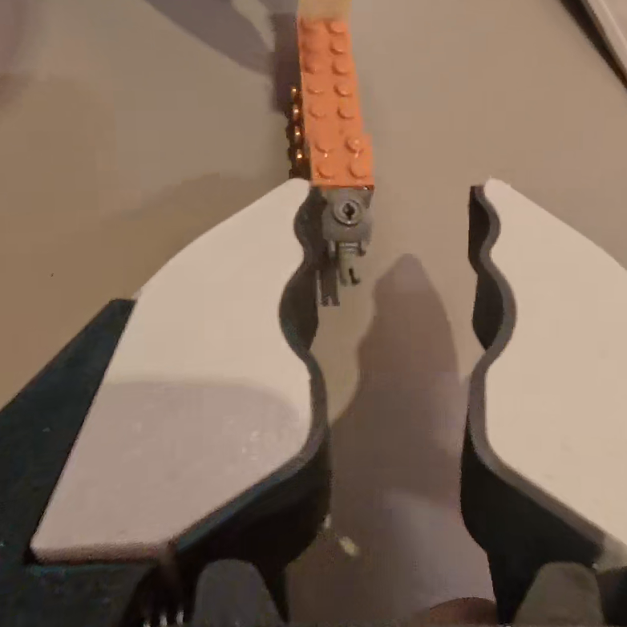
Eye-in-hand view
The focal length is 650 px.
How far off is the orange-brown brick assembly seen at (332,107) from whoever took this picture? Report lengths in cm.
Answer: 17.4
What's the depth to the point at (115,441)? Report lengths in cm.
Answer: 7.8
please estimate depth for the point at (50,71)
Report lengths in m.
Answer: 0.201
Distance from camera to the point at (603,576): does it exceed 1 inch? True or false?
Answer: True.
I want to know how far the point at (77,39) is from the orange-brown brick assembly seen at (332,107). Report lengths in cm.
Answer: 9.1
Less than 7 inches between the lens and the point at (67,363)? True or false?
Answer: True.
